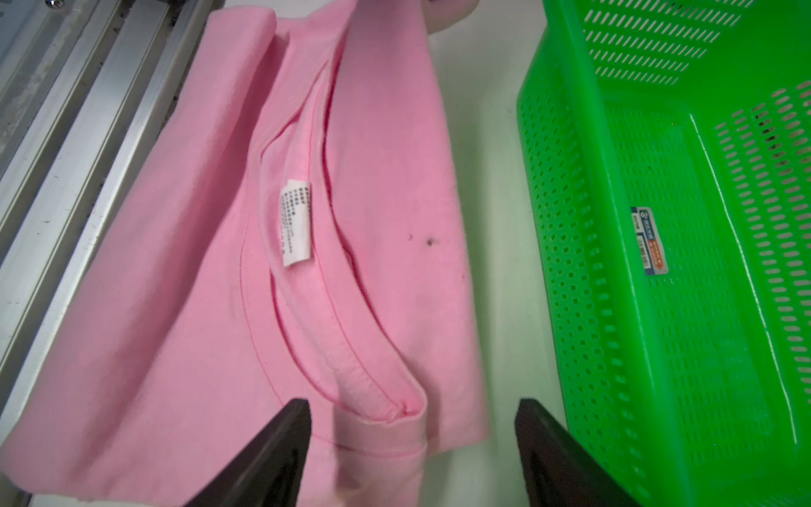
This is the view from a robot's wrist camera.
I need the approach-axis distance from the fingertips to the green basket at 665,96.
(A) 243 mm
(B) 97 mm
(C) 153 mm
(A)
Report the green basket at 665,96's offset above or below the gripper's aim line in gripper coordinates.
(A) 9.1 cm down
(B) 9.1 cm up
(B)
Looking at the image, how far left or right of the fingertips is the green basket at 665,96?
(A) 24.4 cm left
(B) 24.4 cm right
(B)
